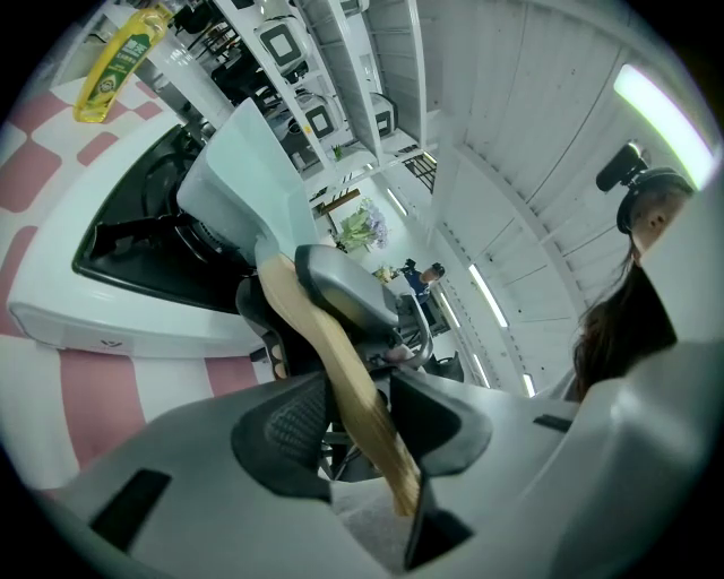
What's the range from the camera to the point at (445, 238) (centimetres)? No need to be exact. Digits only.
352
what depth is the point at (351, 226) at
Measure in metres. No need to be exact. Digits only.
0.47
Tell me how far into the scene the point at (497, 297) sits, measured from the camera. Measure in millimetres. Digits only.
2815
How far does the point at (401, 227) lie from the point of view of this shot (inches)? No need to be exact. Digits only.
182
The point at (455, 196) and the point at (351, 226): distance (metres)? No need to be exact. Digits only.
3.19
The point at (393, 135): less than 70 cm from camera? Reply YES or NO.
NO.
